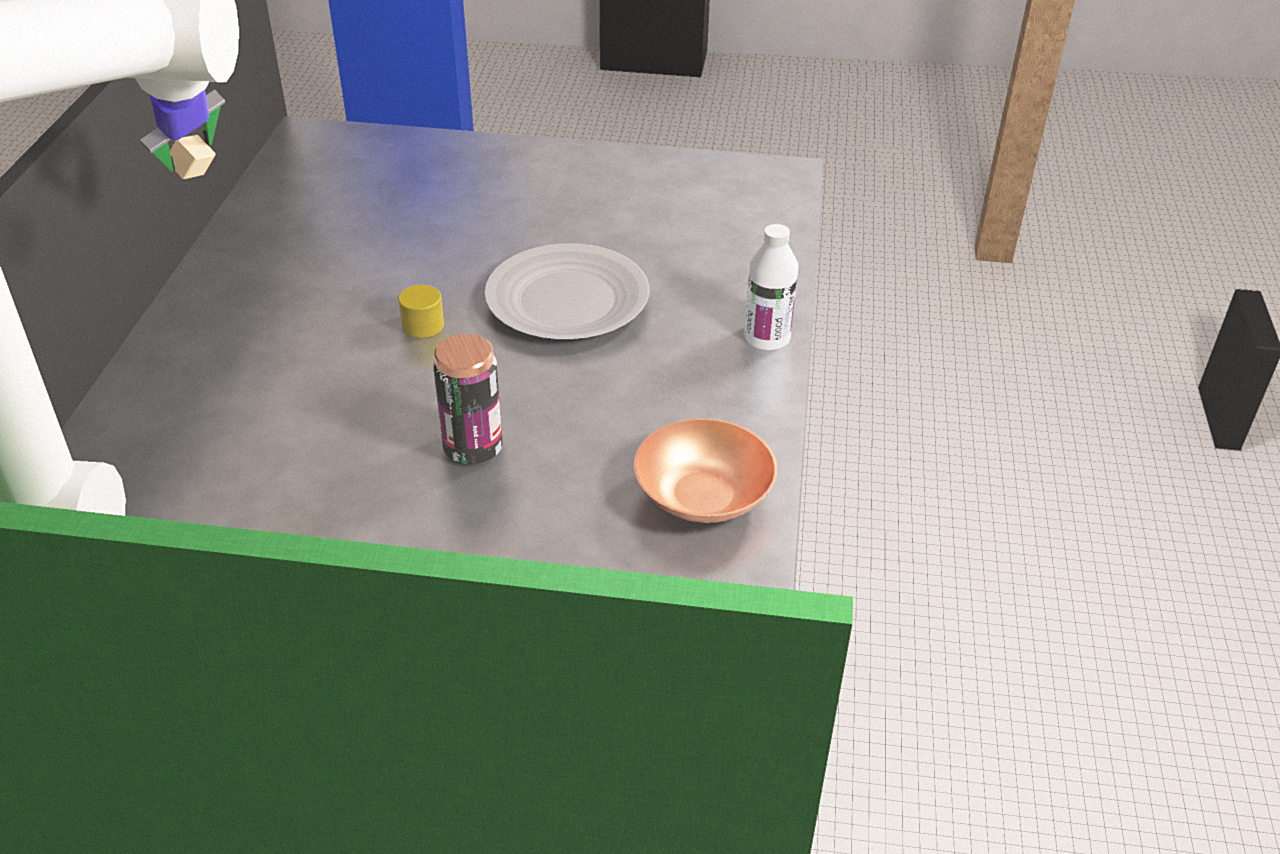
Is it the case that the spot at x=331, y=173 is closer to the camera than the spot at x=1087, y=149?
Yep
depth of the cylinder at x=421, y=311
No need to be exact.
Its depth is about 1.7 m.
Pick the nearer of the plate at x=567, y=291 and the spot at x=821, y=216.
The plate at x=567, y=291 is nearer the lens.
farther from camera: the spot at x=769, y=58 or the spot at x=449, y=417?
The spot at x=769, y=58, it's more distant.
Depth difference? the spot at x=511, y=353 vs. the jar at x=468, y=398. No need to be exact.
The spot at x=511, y=353 is 0.2 m farther back.
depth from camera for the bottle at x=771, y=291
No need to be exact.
1.6 m from the camera.
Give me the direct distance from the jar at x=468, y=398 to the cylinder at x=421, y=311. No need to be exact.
0.3 m
